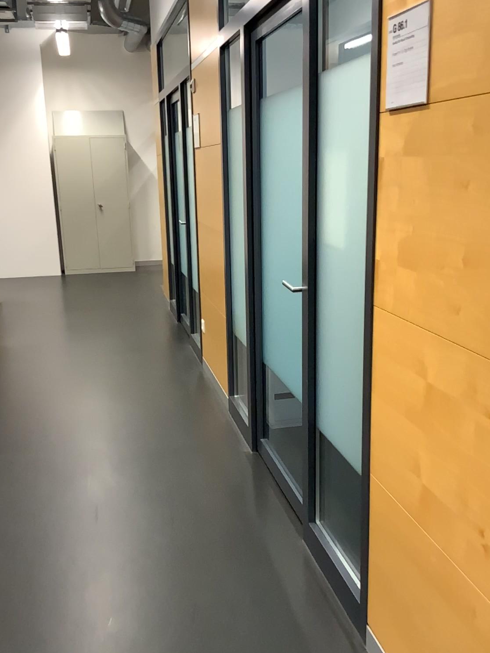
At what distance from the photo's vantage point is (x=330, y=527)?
286cm

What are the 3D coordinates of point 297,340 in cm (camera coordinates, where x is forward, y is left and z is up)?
(289, -22, -6)

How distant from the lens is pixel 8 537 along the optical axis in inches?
111

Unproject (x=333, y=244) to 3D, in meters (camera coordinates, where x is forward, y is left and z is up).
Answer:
(2.21, -0.28, 0.26)

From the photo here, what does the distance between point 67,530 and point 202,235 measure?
8.18 feet

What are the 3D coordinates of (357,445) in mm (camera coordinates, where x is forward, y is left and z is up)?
(2202, -353, -375)

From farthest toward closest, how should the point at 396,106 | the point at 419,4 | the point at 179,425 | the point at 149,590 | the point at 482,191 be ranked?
the point at 179,425, the point at 149,590, the point at 396,106, the point at 419,4, the point at 482,191

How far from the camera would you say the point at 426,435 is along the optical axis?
1.66 meters

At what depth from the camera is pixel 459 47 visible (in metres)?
1.40

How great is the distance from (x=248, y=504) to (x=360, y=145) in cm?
172

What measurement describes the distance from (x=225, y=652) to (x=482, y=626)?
96 centimetres

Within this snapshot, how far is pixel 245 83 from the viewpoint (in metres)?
3.22

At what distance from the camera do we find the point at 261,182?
3.25 m

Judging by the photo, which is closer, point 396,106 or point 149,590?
point 396,106

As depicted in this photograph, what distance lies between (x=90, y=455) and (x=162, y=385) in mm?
1182

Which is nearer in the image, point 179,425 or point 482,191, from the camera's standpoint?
point 482,191

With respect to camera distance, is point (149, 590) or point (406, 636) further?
point (149, 590)

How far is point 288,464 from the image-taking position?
11.4ft

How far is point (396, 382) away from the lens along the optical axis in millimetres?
1817

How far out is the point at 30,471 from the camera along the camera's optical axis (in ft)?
11.3

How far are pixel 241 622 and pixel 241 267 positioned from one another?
5.69 ft

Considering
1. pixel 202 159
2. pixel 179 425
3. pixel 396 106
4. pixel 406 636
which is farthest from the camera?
pixel 202 159

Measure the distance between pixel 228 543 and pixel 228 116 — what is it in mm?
1986
